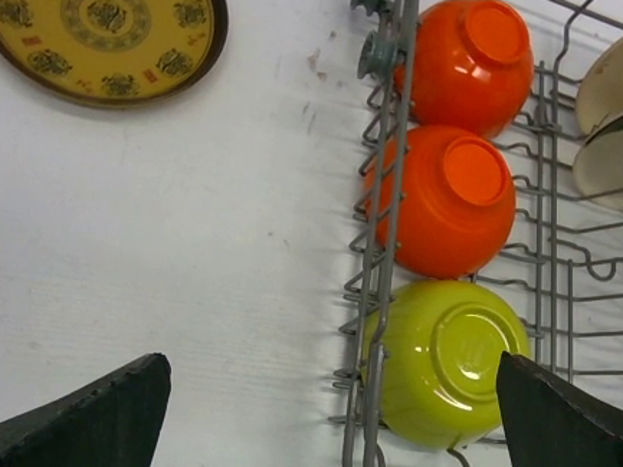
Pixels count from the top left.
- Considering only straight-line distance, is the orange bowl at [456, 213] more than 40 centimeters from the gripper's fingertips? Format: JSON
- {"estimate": false}
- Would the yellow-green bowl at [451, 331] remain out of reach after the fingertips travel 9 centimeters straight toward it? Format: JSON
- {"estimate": true}
